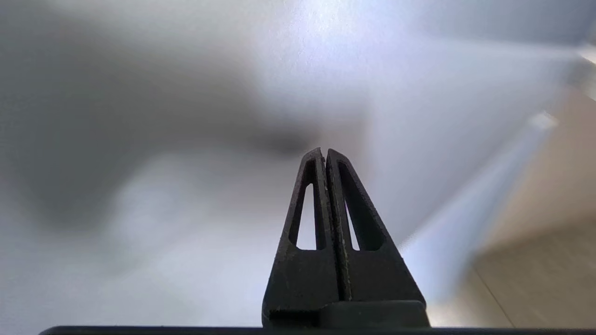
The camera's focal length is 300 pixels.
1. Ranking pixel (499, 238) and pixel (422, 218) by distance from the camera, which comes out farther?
Probably pixel (499, 238).
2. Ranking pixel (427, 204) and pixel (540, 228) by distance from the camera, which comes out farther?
Probably pixel (540, 228).
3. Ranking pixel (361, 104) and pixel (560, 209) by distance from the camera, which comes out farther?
Probably pixel (560, 209).
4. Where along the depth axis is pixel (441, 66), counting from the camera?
The camera is 30.5 cm from pixel (441, 66).
